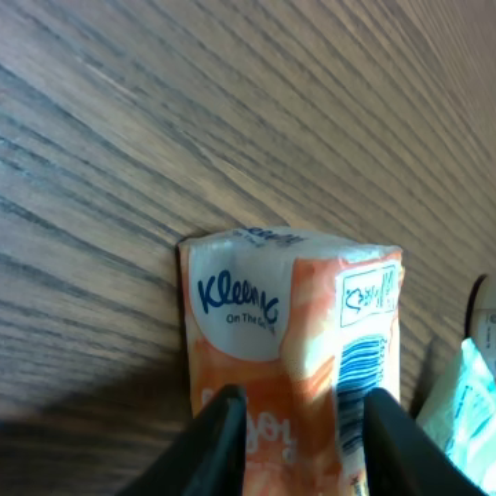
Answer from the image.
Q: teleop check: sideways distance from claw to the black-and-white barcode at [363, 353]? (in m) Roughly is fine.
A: right: 0.01
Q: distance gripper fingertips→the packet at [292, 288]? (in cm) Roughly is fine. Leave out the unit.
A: 3
